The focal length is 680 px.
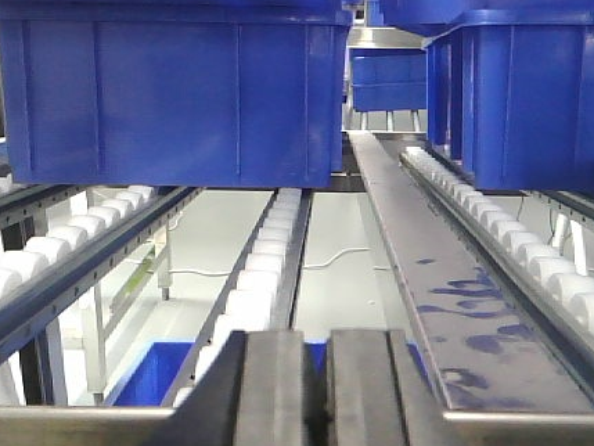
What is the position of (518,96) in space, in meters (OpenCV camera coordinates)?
(0.199, -0.114, 0.611)

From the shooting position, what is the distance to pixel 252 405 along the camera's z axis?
0.10 meters

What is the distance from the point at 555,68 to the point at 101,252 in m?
0.42

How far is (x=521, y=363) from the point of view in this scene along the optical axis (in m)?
0.25

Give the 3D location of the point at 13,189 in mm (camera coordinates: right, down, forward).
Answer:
(-296, -36, 721)

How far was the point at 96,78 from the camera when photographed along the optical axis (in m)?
0.64

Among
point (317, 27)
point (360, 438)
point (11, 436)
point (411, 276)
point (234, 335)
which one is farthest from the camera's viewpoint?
point (317, 27)

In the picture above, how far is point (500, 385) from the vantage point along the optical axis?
233 millimetres

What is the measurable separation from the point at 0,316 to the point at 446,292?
23.1 centimetres

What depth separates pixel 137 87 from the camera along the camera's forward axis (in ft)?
2.10

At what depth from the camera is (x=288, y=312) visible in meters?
0.39

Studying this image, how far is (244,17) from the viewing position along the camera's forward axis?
0.61 metres

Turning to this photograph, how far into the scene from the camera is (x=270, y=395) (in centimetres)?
9.6

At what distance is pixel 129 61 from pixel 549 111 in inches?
15.25

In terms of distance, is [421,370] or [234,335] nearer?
[234,335]

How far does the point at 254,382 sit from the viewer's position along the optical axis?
0.327 ft

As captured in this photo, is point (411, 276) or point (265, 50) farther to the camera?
point (265, 50)

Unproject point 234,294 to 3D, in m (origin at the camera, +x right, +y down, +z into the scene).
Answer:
(-0.035, 0.040, 0.387)

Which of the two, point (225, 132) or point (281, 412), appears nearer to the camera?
point (281, 412)

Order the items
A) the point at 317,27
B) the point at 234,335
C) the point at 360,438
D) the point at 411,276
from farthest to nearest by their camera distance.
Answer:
the point at 317,27 > the point at 411,276 > the point at 234,335 > the point at 360,438

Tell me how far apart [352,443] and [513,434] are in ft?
0.36

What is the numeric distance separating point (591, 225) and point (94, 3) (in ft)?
1.54

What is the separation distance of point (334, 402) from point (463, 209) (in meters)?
0.52
